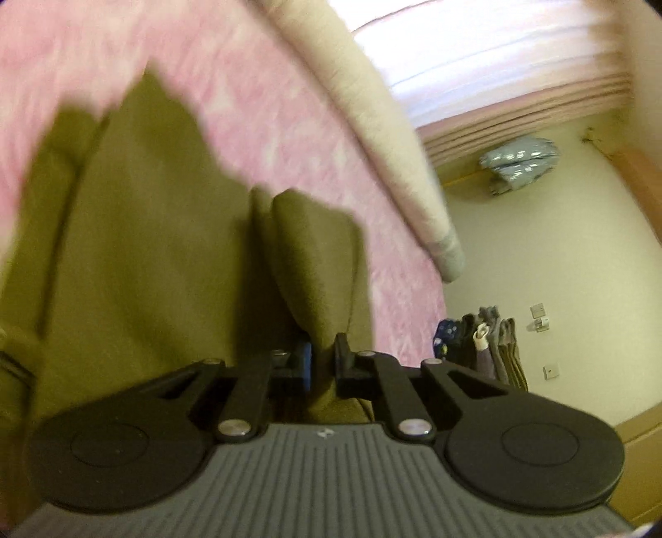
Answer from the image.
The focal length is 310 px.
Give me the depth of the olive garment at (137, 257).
11.8 centimetres
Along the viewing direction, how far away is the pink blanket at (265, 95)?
34.7 centimetres
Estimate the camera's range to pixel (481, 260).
196.6 centimetres
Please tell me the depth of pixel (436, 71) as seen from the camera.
134.5 centimetres
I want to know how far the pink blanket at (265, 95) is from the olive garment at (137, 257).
31.3 centimetres
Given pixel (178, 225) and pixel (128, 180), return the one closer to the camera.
Pixel (128, 180)
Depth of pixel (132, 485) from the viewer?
3.8 centimetres
